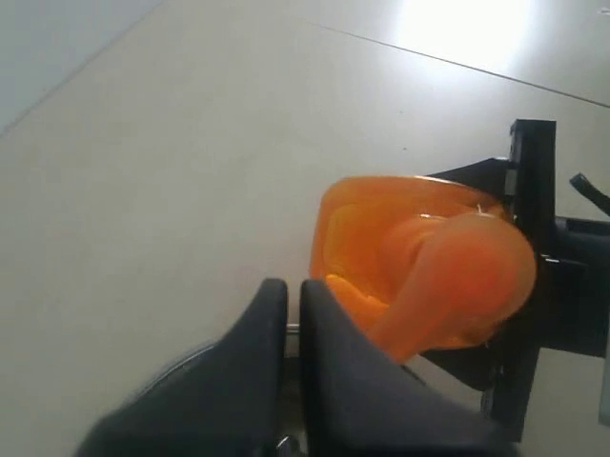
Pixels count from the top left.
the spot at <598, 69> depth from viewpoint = 68.0 cm
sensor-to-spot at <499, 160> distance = 24.5 cm
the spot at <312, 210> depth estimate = 47.2 cm
